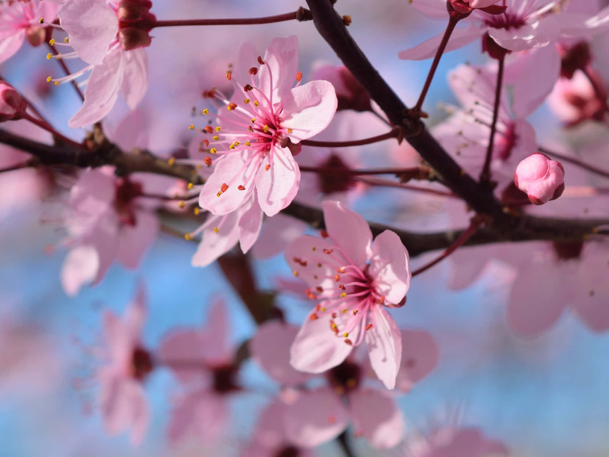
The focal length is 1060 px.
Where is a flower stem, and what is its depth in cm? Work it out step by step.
Position in the image: (237, 20)
Opposite edges: (150, 26), (311, 16)
Size in the image = √((311 − 150)² + (26 − 16)²) = 161 px
True size ≈ 1.8 cm
Distance = focal length × true size ÷ size in the image = 1060 × 1.8 ÷ 161 = 11.9 cm
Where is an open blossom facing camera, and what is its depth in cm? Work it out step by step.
Position in the image: (350, 293)
Opposite edges: (340, 203), (386, 386)
Size in the image = √((386 − 340)² + (386 − 203)²) = 189 px
True size ≈ 2.3 cm
Distance = focal length × true size ÷ size in the image = 1060 × 2.3 ÷ 189 = 12.9 cm
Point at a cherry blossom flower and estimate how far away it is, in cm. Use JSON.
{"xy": [517, 17], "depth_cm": 13.5}
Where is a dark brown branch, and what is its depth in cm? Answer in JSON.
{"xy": [380, 86], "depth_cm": 12.0}
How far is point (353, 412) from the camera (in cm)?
15.8
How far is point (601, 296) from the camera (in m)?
0.158
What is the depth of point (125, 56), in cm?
13.0
